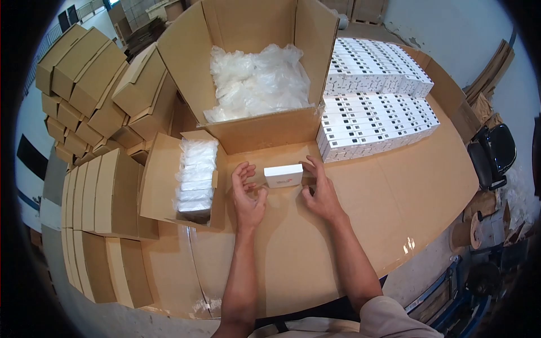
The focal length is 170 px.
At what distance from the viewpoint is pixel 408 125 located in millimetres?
458

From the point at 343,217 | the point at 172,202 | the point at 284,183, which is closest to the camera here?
the point at 172,202

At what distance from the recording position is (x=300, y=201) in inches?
16.90

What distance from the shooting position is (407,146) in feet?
1.691

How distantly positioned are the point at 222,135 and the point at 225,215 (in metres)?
0.204

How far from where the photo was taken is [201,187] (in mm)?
354

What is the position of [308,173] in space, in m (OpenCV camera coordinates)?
(0.072, 0.041, 0.460)

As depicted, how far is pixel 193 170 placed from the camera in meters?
0.358

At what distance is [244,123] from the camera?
1.244 ft

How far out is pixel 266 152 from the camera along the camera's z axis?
49.9 centimetres

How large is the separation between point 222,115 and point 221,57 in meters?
0.181

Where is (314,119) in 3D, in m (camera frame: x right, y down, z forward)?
(0.080, -0.095, 0.423)

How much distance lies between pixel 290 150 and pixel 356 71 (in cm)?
31.2

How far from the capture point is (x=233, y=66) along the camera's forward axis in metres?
0.431

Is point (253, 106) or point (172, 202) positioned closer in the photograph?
point (172, 202)

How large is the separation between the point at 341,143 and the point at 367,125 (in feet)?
0.370

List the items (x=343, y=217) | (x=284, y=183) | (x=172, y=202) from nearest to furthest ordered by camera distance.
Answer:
(x=172, y=202) → (x=343, y=217) → (x=284, y=183)

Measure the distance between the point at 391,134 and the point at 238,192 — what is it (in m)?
0.448

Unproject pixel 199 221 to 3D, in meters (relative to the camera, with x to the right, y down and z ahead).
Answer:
(-0.217, 0.169, 0.396)

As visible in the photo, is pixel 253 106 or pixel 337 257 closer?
pixel 337 257

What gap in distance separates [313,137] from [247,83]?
10.37 inches

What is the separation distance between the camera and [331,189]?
15.21 inches

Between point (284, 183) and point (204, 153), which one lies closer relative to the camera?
point (204, 153)
